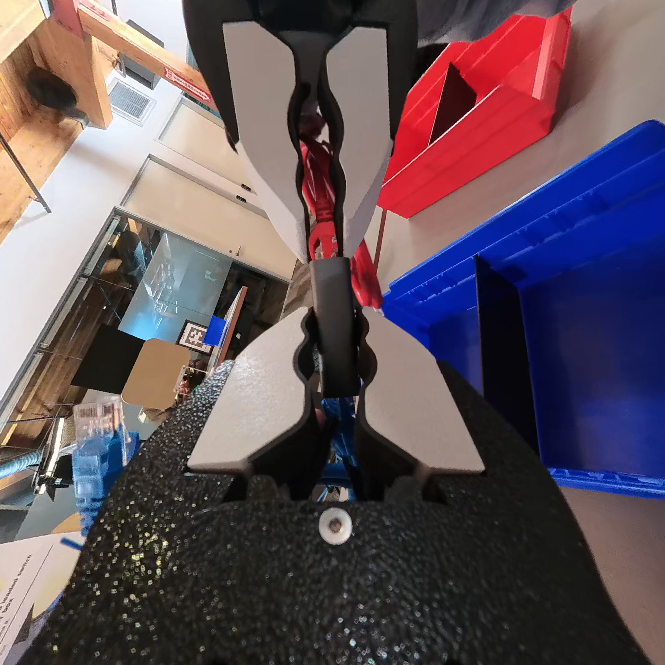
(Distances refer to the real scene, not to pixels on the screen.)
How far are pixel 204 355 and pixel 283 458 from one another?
2131 millimetres

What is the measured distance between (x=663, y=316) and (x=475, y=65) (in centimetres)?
49.8

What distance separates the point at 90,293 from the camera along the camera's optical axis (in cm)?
335.6

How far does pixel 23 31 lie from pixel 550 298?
13.796ft

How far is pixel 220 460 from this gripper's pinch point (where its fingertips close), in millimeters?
93

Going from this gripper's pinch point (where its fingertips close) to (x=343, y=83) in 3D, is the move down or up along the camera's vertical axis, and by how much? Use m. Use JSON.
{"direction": "up", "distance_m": 0.093}

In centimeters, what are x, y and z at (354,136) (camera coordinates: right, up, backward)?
(0.9, 8.4, -11.9)

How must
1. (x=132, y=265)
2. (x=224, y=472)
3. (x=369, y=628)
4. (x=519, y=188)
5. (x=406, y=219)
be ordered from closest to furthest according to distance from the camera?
1. (x=369, y=628)
2. (x=224, y=472)
3. (x=519, y=188)
4. (x=406, y=219)
5. (x=132, y=265)

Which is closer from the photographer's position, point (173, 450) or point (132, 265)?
point (173, 450)

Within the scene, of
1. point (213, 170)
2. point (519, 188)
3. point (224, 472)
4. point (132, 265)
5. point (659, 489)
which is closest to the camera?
point (224, 472)

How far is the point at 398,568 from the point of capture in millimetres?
45

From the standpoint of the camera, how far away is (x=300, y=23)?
117 millimetres

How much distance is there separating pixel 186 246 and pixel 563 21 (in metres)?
4.295

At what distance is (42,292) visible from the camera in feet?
9.809

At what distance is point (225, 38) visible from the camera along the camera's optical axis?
0.350ft

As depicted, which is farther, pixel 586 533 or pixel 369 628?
pixel 586 533

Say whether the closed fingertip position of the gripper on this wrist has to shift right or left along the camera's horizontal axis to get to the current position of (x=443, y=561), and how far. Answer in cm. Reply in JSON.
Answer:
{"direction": "right", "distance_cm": 1.8}

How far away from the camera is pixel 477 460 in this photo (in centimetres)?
6.4

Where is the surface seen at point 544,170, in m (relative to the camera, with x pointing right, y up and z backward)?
(0.260, 0.198, -0.342)

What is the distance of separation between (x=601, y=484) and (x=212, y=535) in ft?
0.625

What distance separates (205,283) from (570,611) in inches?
170.28

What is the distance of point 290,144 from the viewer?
116 mm

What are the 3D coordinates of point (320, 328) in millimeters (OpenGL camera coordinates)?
(-5, 2, -118)

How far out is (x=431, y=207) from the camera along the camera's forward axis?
524 mm

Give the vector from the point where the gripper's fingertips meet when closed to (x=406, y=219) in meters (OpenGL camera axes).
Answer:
(0.156, 0.230, -0.445)

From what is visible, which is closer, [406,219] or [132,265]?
[406,219]

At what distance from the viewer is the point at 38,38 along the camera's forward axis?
2.754 m
